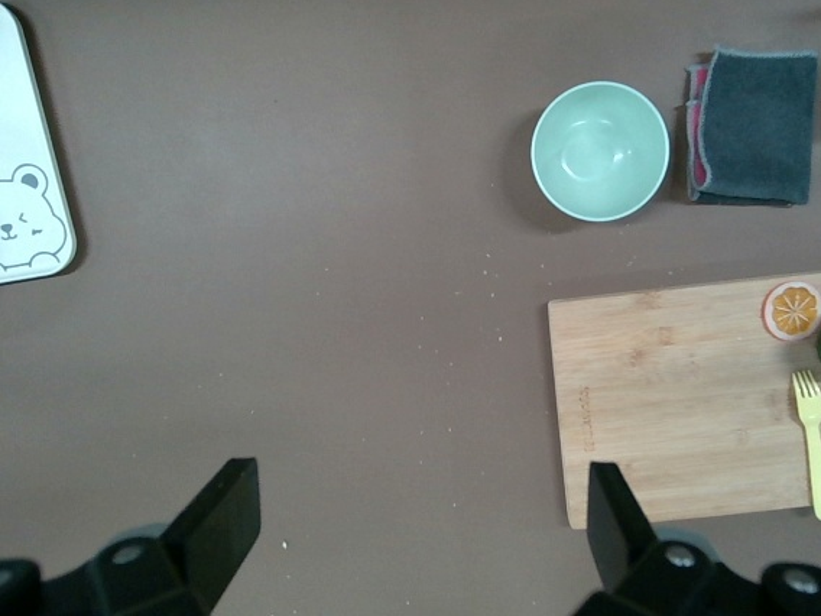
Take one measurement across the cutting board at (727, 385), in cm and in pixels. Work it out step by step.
Physical size ≈ 23.7 cm
Endpoints: (717, 284), (741, 512)
Size in pixels = √((741 - 717)² + (512 - 284)²) = 229 px
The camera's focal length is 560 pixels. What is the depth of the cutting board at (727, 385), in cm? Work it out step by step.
Depth = focal length × physical size / size in pixels = 560 × 23.7 / 229 = 58.0 cm
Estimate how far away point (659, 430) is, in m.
0.554
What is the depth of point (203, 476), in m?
0.590
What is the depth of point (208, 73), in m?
0.540
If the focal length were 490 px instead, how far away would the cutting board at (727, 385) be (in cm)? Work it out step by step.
Depth = focal length × physical size / size in pixels = 490 × 23.7 / 229 = 50.7 cm
